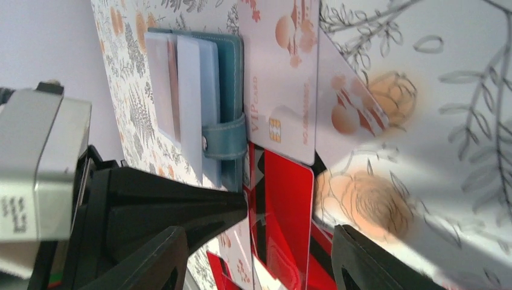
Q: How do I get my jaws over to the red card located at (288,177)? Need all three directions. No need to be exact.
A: 1 cm right / 0 cm up / 4 cm forward
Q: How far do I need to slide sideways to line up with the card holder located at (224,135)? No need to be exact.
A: 2 cm left
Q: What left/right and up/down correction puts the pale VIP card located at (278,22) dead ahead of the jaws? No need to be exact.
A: 1 cm right / 7 cm up
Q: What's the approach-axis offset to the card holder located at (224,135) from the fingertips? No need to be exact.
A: 7 cm
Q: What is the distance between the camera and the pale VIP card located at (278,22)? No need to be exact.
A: 11 cm
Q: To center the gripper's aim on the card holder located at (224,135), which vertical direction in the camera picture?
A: Up
